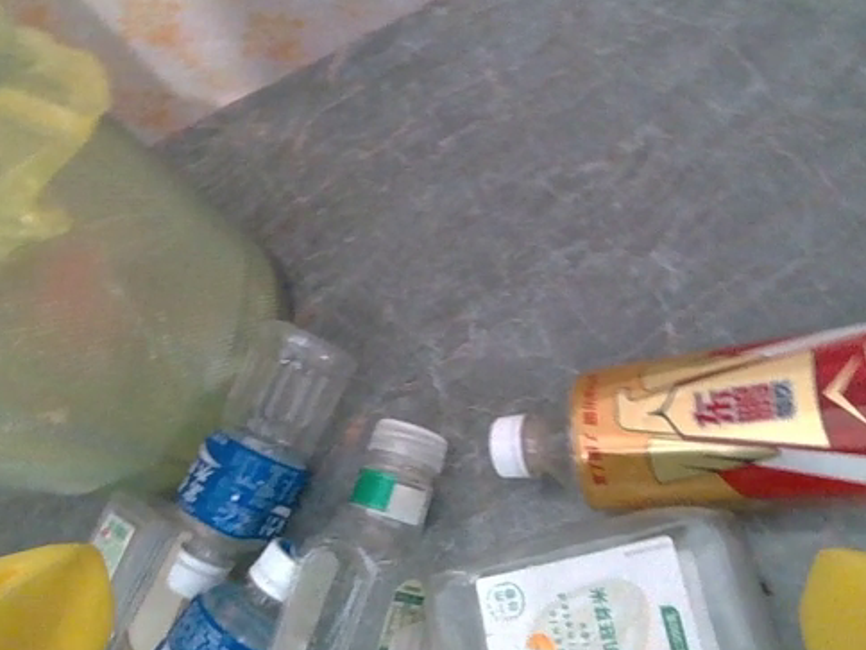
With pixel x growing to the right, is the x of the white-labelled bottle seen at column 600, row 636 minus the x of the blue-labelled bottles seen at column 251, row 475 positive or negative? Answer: Positive.
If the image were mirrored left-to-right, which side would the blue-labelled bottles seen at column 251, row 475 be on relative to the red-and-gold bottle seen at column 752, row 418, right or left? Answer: Right.
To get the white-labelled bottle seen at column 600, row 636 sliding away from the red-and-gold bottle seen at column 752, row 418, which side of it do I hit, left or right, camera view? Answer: Right.
